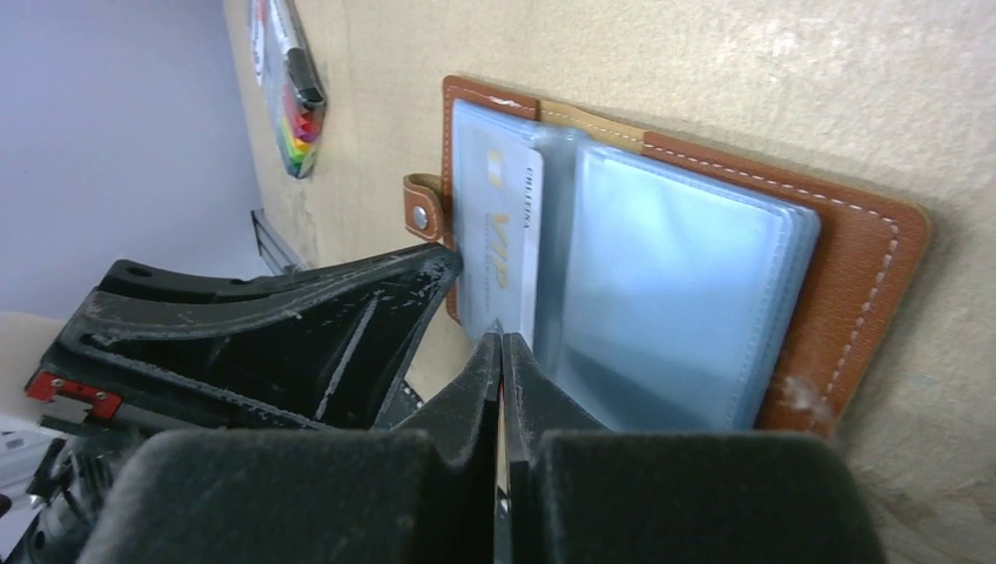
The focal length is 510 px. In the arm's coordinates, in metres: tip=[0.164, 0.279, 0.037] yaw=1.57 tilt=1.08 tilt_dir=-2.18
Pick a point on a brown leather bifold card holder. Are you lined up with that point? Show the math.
Brown leather bifold card holder: at (873, 226)
Spot straight below the gripper: (551, 328)
Error right in the image ≈ 0.078 m
Error up in the image ≈ 0.048 m
Image right, in the arm's axes = (cos(yaw), sin(yaw)) = (cos(1.57), sin(1.57)) = (0.001, 1.000)
Image up, in the arm's axes = (-sin(yaw), cos(yaw)) = (-1.000, 0.001)
Move = error right * image right + error up * image up = 0.078 * (0.001, 1.000) + 0.048 * (-1.000, 0.001) = (-0.048, 0.078) m
Goal = tip + move = (0.164, 0.279) + (-0.048, 0.078) = (0.116, 0.357) m
Length of the move = sqrt((-0.048)^2 + 0.078^2) = 0.092 m
Lined up (within 0.02 m)? 0.092 >= 0.02, so no
